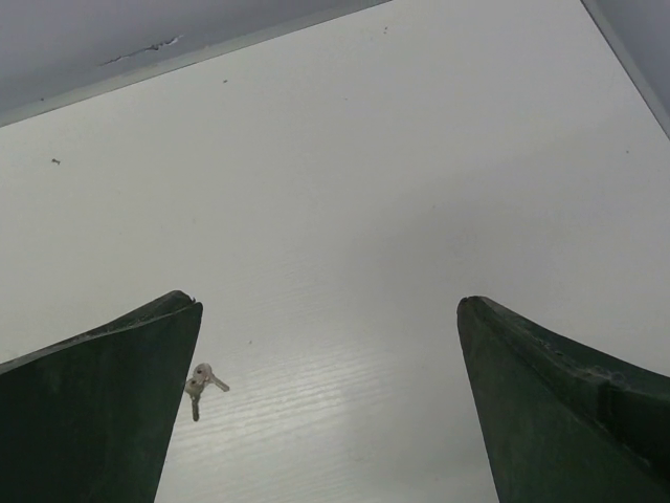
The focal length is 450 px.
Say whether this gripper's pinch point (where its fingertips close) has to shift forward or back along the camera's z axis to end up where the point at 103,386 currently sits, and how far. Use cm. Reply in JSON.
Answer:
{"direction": "back", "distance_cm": 6.0}

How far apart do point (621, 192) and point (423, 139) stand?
176 mm

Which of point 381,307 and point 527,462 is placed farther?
point 381,307

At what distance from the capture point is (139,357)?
0.107 m

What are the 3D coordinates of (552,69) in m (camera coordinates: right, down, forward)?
(0.210, -0.176, 0.434)

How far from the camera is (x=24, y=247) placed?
44.6 cm

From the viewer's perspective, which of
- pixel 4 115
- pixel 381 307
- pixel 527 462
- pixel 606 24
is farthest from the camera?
pixel 4 115

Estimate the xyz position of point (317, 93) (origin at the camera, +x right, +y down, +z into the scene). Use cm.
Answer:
(-1.8, -16.1, 46.0)

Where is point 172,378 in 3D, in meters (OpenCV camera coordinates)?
(-0.046, 0.036, 0.128)

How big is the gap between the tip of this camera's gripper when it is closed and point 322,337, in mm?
233

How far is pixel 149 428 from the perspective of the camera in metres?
0.112

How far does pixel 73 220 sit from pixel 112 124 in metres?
0.114

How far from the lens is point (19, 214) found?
1.510ft

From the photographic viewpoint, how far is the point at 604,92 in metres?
0.418

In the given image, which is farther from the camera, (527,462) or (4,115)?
(4,115)

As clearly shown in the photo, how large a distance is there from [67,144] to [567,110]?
20.09 inches

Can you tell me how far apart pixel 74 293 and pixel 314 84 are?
0.311m

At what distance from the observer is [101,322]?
40.8cm

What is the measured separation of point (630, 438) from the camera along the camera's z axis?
65 mm

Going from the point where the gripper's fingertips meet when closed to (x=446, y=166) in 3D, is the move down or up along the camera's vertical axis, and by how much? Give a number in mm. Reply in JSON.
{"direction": "up", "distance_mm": 96}

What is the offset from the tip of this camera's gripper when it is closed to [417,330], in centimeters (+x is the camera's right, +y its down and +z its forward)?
(7.0, 4.7, 21.8)

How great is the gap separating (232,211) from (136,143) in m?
0.142

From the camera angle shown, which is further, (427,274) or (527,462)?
(427,274)

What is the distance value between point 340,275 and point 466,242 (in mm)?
111

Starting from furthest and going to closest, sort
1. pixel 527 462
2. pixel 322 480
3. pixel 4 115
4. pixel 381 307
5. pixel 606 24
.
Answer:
pixel 4 115, pixel 606 24, pixel 381 307, pixel 322 480, pixel 527 462

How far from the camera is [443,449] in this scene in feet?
1.104

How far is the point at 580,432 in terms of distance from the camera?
0.078m
